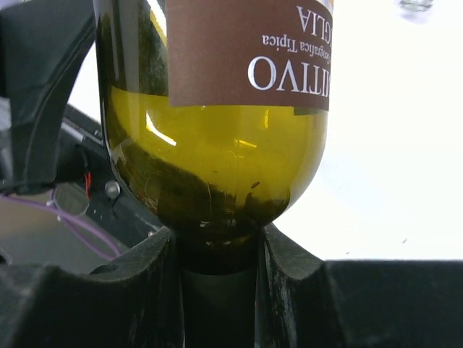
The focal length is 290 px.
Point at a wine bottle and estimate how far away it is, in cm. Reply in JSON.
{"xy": [214, 104], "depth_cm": 7.8}
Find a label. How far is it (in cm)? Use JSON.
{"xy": [239, 52], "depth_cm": 7.6}
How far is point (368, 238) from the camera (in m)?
0.354
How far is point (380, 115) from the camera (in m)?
0.333
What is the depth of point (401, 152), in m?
0.330
